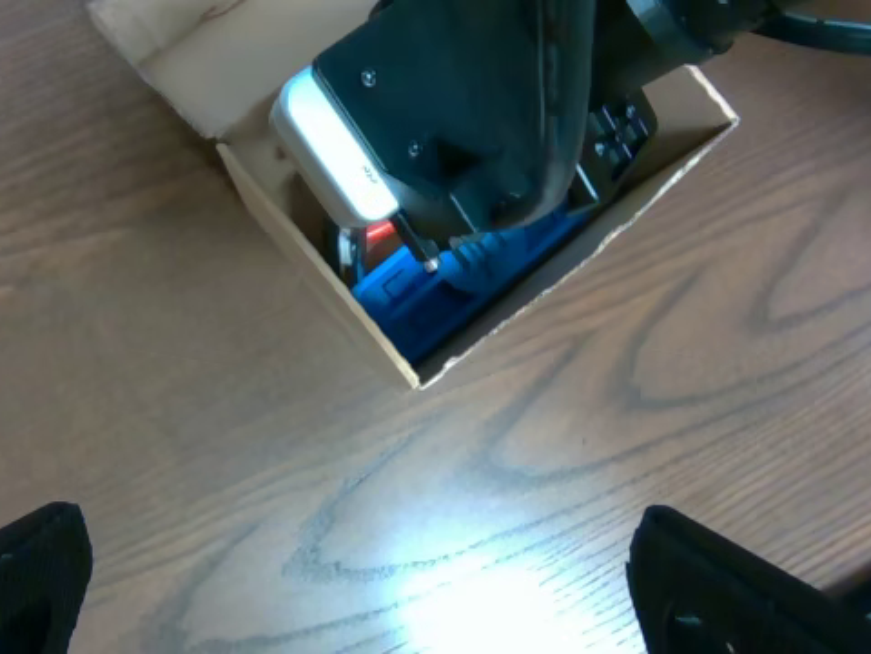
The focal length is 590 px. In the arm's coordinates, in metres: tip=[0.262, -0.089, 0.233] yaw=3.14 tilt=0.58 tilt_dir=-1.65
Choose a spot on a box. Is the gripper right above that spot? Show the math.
Box: pixel (215, 88)
Spot straight below the gripper: (329, 440)
Error right in the image ≈ -0.053 m
Error up in the image ≈ 0.155 m
Image right, in the arm's axes = (cos(yaw), sin(yaw)) = (cos(3.14), sin(3.14)) = (-1.000, 0.002)
Image up, in the arm's axes = (-sin(yaw), cos(yaw)) = (-0.002, -1.000)
Move = error right * image right + error up * image up = -0.053 * (-1.000, 0.002) + 0.155 * (-0.002, -1.000) = (0.053, -0.155) m
Target = tip + move = (0.262, -0.089) + (0.053, -0.155) = (0.315, -0.244) m
Distance to move = sqrt(0.053^2 + (-0.155)^2) = 0.164 m
Lined up (within 0.02 m)? 0.164 >= 0.02, so no
